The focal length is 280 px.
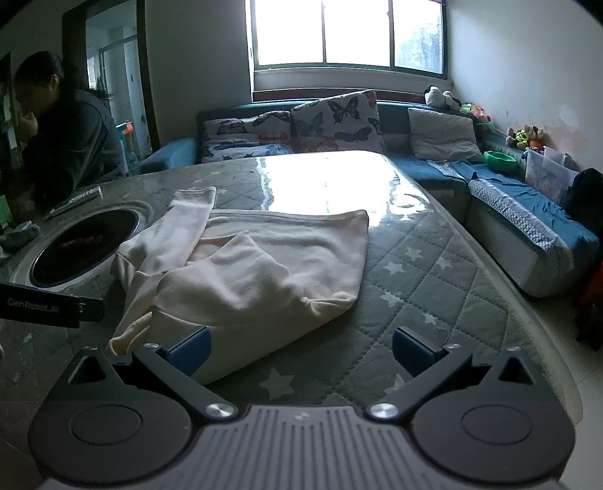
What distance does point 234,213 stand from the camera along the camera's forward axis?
38.8 centimetres

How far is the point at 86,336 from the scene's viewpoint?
0.709 feet

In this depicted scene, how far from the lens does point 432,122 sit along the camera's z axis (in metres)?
1.77

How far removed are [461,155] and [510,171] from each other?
15.58 inches

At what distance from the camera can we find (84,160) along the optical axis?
24.71 inches

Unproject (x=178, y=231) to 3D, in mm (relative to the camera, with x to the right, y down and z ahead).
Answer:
(-155, -38, 326)

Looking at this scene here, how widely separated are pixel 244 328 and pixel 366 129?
6.305 feet

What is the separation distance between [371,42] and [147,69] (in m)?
2.11

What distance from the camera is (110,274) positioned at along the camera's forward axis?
299mm

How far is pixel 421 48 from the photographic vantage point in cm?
213.5

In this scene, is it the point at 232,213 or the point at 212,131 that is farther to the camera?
the point at 212,131

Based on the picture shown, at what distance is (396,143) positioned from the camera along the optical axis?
188.5cm

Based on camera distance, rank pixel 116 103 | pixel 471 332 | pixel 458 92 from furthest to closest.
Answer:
pixel 116 103, pixel 458 92, pixel 471 332

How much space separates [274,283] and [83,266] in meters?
0.32

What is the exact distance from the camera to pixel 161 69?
1534 millimetres

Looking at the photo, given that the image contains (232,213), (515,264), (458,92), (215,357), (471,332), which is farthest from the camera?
(458,92)

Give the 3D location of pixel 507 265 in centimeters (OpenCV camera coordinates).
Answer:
(110.4, 1.5, 121.0)

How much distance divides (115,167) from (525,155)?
2.35 m

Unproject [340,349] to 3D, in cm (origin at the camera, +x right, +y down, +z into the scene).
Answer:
(3.1, 6.8, 21.0)

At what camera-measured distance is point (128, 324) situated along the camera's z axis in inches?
7.79

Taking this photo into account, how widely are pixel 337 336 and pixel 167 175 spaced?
1.959ft

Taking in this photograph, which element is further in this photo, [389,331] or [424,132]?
[424,132]

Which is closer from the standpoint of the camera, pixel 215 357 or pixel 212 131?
pixel 215 357
